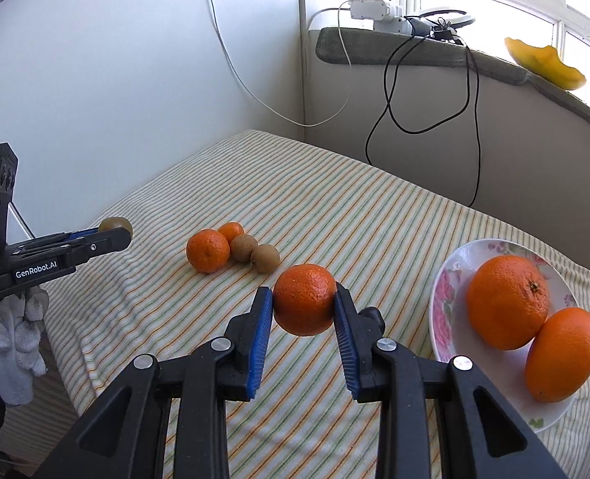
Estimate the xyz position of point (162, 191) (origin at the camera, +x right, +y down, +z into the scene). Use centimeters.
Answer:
(-19.0, -6.8, 33.2)

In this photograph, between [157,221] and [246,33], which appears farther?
[246,33]

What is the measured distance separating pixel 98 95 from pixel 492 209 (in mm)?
690

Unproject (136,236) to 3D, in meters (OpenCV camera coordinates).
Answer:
(-0.188, -0.002, 0.266)

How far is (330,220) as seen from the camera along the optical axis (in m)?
0.266

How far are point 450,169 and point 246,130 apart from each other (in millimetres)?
404

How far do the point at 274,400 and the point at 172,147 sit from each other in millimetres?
388

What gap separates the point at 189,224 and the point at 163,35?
290mm

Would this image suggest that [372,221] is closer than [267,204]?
Yes

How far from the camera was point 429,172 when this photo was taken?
453mm

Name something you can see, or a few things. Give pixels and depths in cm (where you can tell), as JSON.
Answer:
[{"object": "windowsill", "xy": [424, 55], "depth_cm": 31.6}, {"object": "striped cloth", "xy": [340, 200], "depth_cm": 28.6}, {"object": "floral plate", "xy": [450, 301], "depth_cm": 16.6}, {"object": "white cloth", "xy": [9, 343]}, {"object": "yellow dish", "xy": [544, 63]}]

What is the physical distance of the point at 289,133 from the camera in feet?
1.875

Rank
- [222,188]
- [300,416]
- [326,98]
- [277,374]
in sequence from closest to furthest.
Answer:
[300,416]
[277,374]
[222,188]
[326,98]

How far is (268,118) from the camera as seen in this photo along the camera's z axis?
0.502m

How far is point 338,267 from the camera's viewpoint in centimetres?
22.5

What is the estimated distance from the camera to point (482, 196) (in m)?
0.403

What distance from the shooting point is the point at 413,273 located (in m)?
0.213

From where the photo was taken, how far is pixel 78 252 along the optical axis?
0.124 metres
